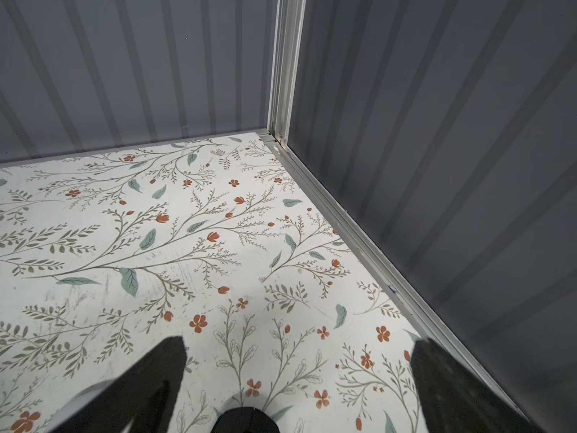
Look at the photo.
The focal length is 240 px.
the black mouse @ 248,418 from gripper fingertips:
14.4 cm
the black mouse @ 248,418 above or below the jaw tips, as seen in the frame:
below
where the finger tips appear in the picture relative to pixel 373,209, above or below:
below
